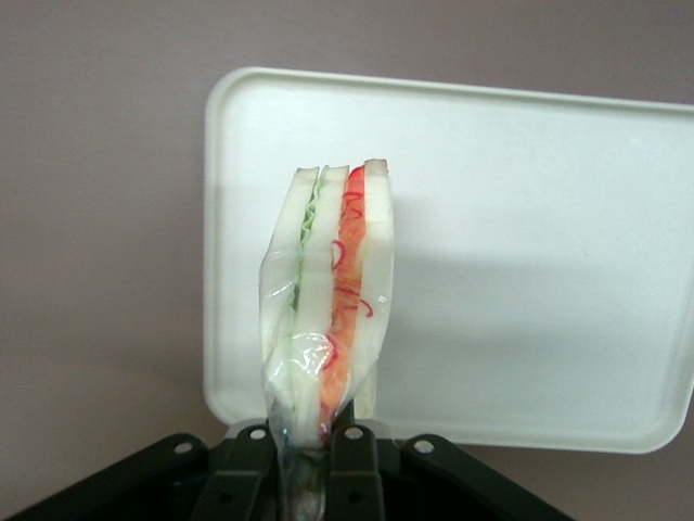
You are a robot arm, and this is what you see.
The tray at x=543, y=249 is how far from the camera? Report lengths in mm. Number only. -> 310
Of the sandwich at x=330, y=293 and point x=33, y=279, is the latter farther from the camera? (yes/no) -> Yes
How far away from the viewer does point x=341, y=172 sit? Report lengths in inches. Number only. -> 8.0
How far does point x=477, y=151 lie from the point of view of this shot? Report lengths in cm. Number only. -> 29.5
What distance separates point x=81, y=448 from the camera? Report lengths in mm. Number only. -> 343
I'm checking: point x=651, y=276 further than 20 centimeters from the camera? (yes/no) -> Yes
